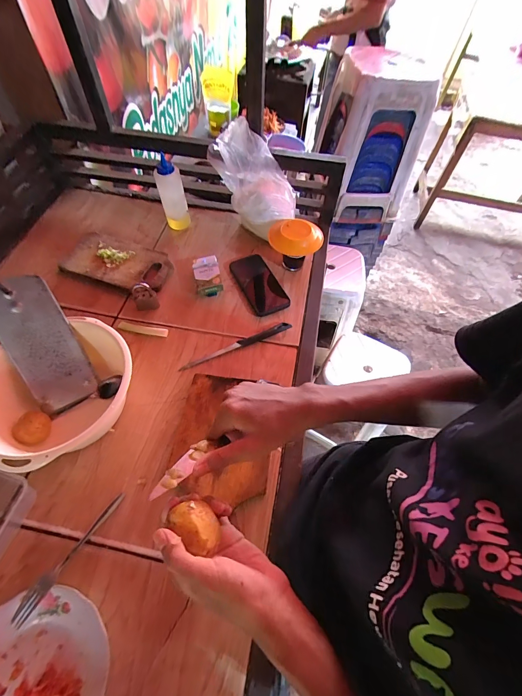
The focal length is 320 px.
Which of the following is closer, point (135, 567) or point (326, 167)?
point (135, 567)

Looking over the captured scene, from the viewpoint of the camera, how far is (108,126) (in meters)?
0.77

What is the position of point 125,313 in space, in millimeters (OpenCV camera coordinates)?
(-296, -76, 700)

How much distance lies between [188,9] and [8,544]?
197.9cm

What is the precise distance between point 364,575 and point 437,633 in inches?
2.76

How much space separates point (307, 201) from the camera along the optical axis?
0.83 m

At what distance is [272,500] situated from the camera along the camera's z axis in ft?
1.64

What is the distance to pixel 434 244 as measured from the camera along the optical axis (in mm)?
2393

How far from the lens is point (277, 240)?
2.229 ft

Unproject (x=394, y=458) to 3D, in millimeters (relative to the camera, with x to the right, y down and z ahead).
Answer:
(130, 107, 311)

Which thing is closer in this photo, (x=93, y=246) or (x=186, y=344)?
(x=186, y=344)

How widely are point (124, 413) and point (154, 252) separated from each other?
1.349ft

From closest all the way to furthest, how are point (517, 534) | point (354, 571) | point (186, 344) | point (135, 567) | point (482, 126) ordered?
1. point (517, 534)
2. point (354, 571)
3. point (135, 567)
4. point (186, 344)
5. point (482, 126)

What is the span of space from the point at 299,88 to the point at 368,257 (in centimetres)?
127.3

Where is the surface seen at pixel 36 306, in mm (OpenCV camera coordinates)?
(-382, -71, 543)

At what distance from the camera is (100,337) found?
0.57m

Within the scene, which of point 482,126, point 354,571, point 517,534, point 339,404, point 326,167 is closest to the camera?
point 517,534

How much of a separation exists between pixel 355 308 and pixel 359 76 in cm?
74.9

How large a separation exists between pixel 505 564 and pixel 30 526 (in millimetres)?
592

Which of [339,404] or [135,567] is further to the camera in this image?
[135,567]

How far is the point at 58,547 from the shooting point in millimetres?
470

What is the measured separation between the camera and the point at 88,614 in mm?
408

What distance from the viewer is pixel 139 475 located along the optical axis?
516 millimetres
